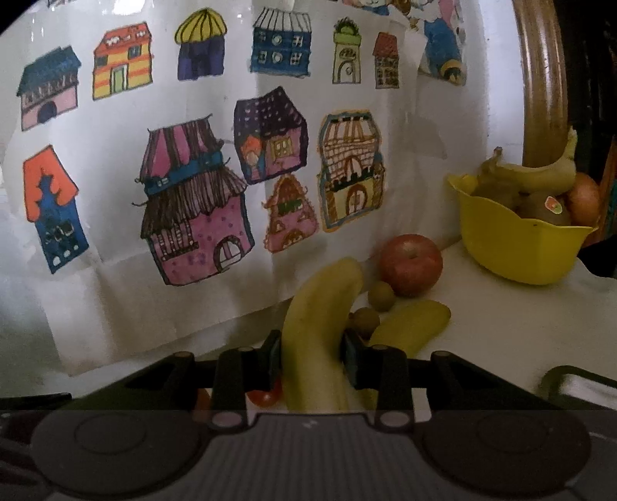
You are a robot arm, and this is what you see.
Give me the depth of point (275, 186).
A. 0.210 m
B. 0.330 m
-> A. 0.210 m
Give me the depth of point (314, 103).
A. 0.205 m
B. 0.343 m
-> A. 0.205 m
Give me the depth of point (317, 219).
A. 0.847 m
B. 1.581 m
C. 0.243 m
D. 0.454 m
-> C. 0.243 m
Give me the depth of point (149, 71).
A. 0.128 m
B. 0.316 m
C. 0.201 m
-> A. 0.128 m
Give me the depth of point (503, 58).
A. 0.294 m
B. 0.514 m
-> A. 0.294 m
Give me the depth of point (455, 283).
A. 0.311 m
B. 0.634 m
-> A. 0.311 m
